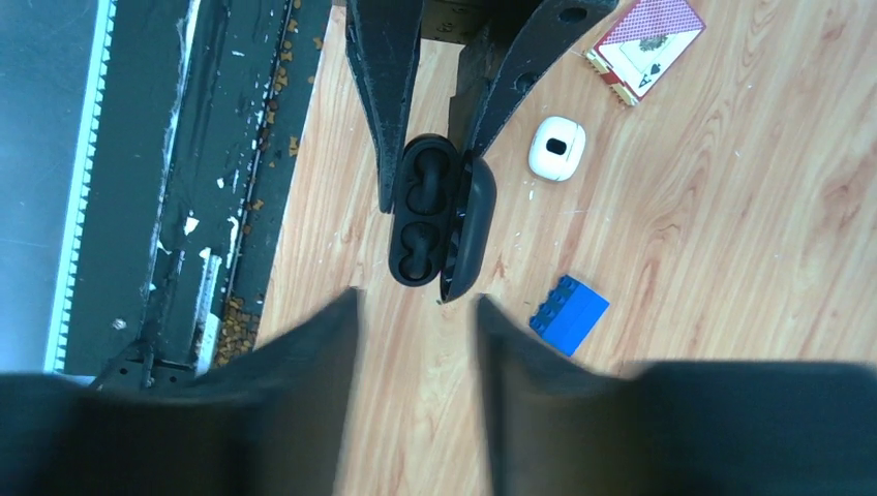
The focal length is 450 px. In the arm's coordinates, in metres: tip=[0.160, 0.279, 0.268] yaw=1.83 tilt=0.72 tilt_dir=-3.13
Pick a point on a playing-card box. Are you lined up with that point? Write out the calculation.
Playing-card box: at (653, 33)
Going straight down, the gripper lands at: (400, 268)
Offset right in the picture ≈ 0.246 m
Offset up in the picture ≈ 0.153 m
Picture right, in the arm's axes = (cos(yaw), sin(yaw)) = (cos(1.83), sin(1.83)) = (-0.256, 0.967)
Picture up, in the arm's axes = (-sin(yaw), cos(yaw)) = (-0.967, -0.256)
Move = offset right × picture right + offset up × picture up = 0.246 × (-0.256, 0.967) + 0.153 × (-0.967, -0.256) = (-0.211, 0.199) m
New position = tip + move = (0.160, 0.279) + (-0.211, 0.199) = (-0.051, 0.478) m
Length of the move = √((-0.211)² + 0.199²) = 0.290 m
Lined up (within 0.02 m)? 0.290 ≥ 0.02, so no
